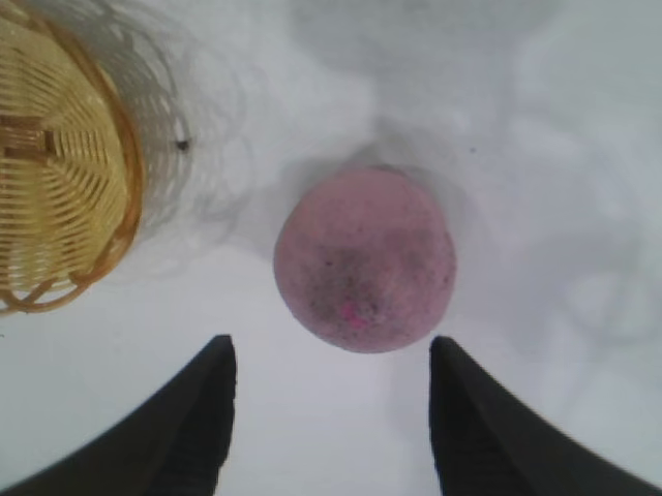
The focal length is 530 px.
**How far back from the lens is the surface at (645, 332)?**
approx. 20.4 centimetres

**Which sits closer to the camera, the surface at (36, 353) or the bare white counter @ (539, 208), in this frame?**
the bare white counter @ (539, 208)

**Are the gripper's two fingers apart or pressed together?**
The two fingers are apart, with a gap between them.

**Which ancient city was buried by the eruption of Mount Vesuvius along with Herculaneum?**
Pompeii

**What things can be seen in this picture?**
There is a rounded pink object, part of a woven basket, a pale surface and two dark gripper fingers.

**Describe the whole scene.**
A rounded, dusty pink object with a brighter pink spot sits on a pale surface. Part of a yellowish woven basket is at the left edge. Two dark gripper fingers reach in from the bottom of the view.

